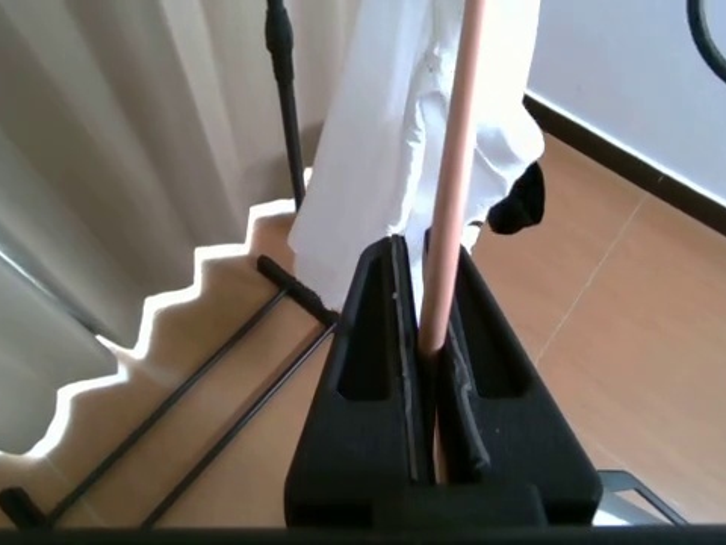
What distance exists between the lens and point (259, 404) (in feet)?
3.732

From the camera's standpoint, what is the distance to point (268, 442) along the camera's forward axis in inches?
43.59

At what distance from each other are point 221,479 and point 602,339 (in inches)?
38.61

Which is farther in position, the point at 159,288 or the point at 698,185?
the point at 698,185

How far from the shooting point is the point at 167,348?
1.217 meters

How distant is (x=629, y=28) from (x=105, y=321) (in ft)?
4.801

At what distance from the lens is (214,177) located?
1078mm

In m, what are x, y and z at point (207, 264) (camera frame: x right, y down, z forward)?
(-0.413, -0.022, 1.323)

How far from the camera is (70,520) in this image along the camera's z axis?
40.14 inches

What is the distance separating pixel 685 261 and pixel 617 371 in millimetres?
436

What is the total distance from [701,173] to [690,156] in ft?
0.203

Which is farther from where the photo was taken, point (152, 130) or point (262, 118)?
point (262, 118)

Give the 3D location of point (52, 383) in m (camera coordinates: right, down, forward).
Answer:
(-0.670, 0.240, 1.069)

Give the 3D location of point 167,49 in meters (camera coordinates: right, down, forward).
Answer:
(-0.309, -0.353, 0.780)

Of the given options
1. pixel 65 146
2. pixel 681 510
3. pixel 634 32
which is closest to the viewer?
pixel 65 146

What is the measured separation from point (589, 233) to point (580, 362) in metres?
0.413

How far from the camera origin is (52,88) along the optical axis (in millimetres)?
684

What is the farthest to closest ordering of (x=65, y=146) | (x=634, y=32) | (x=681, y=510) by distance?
(x=634, y=32) → (x=681, y=510) → (x=65, y=146)

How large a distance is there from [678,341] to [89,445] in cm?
144.5

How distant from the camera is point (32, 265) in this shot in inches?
32.22

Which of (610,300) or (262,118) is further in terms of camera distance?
(610,300)

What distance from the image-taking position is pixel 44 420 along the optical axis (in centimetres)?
109.8

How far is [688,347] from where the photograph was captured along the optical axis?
1.234 meters
